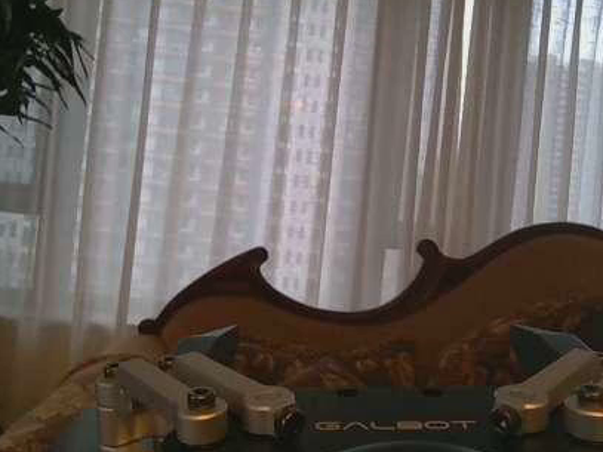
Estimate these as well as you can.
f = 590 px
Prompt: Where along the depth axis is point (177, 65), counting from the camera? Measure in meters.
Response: 2.44

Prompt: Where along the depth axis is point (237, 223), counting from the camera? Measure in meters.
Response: 2.47

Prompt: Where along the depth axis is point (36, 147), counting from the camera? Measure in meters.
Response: 2.44

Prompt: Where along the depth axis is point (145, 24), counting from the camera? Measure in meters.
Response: 2.43

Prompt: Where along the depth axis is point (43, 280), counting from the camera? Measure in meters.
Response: 2.45

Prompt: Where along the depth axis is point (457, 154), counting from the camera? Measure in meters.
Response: 2.53

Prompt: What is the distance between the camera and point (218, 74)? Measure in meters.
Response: 2.45

